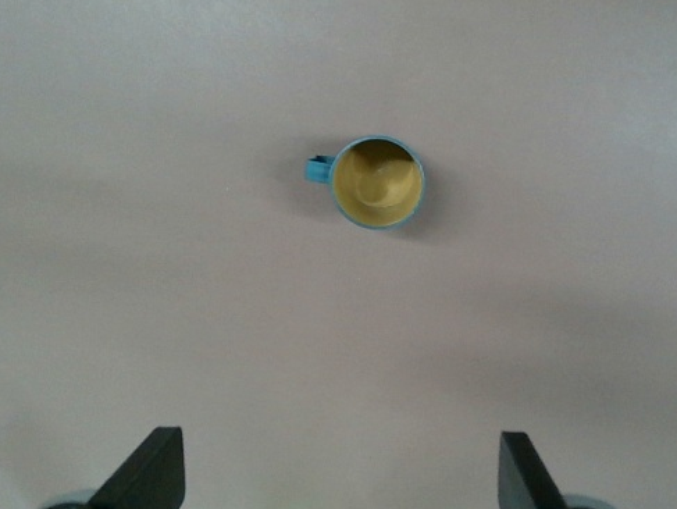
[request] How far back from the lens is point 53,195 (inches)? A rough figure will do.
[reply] It's about 24 inches away.
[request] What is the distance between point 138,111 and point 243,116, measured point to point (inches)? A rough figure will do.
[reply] roughly 4 inches
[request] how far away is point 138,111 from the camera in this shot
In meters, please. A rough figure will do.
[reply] 0.57 meters from the camera.
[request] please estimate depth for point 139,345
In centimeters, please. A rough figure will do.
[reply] About 64 centimeters.
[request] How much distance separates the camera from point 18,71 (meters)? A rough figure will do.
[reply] That's 0.58 meters.
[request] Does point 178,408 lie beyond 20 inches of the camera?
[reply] Yep.
